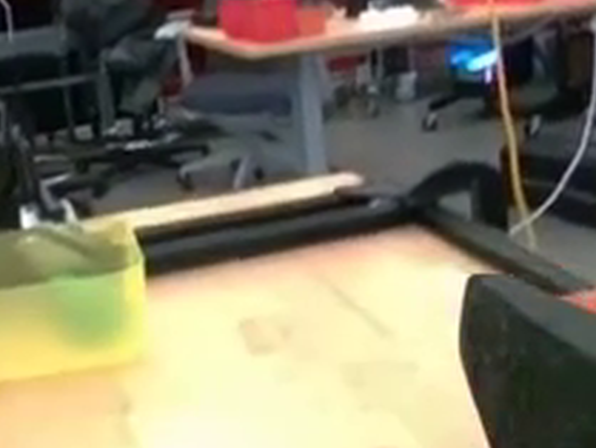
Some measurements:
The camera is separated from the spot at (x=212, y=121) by 3.44 meters.
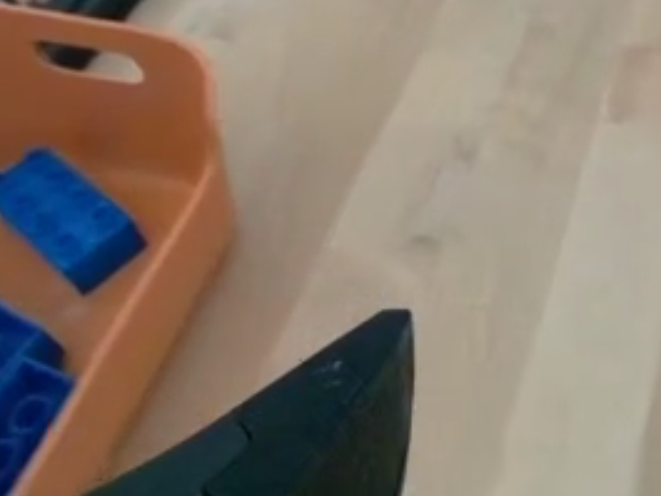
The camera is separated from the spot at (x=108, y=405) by 0.29 meters.
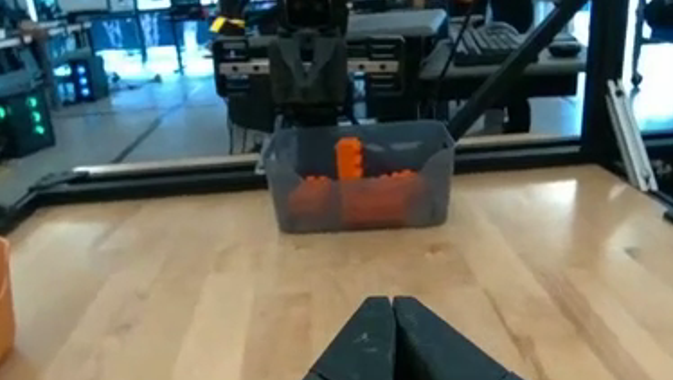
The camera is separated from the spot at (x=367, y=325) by 0.09 meters.
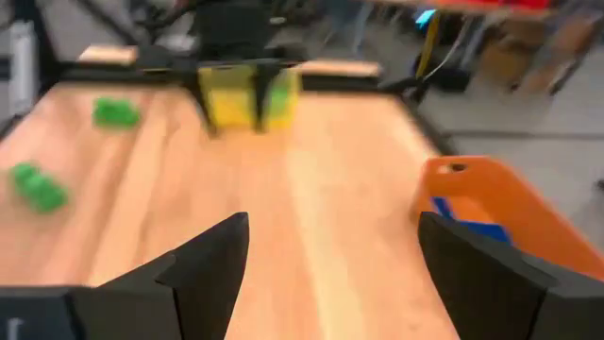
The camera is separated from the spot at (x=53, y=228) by 0.35 meters.
